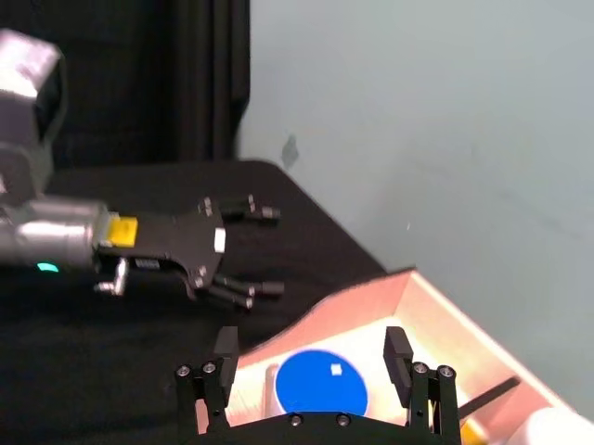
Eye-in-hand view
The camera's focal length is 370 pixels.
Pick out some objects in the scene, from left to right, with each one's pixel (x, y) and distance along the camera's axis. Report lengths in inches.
1. yellow object: [122, 231], 11.4 in
2. black curtain: [149, 81], 32.6 in
3. cardboard box: [352, 323], 12.2 in

